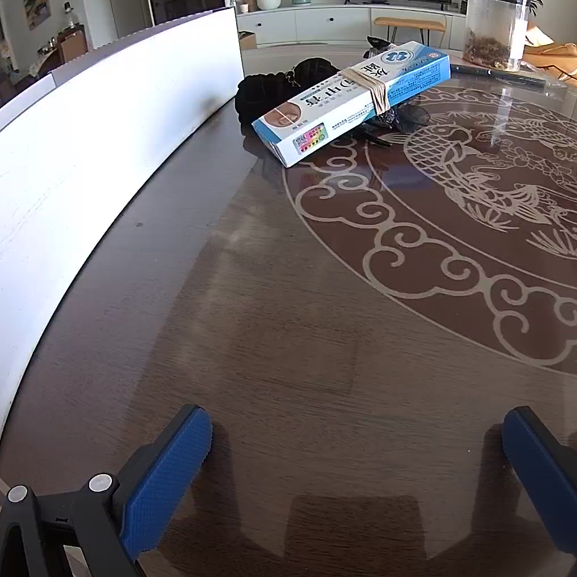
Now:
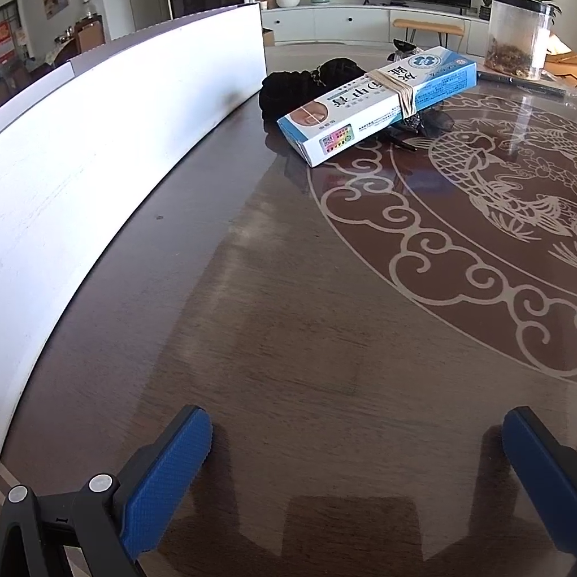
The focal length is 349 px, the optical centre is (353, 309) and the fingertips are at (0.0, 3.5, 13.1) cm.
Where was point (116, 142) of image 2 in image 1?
[95, 153]
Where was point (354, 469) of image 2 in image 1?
[331, 465]
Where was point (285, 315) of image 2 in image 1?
[259, 315]
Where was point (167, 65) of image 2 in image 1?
[143, 74]
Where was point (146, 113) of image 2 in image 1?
[123, 122]
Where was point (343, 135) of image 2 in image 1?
[317, 134]
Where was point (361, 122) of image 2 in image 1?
[334, 121]
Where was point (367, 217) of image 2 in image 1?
[341, 215]
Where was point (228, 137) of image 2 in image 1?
[206, 141]
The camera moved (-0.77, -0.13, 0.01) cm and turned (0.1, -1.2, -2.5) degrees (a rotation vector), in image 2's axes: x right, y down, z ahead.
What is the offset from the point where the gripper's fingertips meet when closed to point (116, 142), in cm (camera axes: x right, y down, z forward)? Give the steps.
Match in image 1: (95, 153)
Lens distortion: too large to triangulate
Estimated depth ≈ 15.1 cm
Right of the camera ≈ -13.8 cm
Down from the camera ≈ -9.7 cm
From the fingertips = (right, down, depth) - fingertips = (-13.8, -9.7, 15.1) - (0.0, 3.5, 13.1) = (-13.8, -13.2, 2.0) cm
Between the fingers? no
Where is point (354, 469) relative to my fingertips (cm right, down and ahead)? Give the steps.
Match in image 1: (331, 465)
Lens distortion: too large to triangulate
Estimated depth ≈ 10.7 cm
Right of the camera ≈ 0.0 cm
Down from the camera ≈ 5.3 cm
From the fingertips = (right, down, depth) - fingertips = (0.0, 5.3, 10.7) - (0.0, 3.5, 13.1) = (0.0, 1.8, -2.4) cm
Between the fingers? maybe
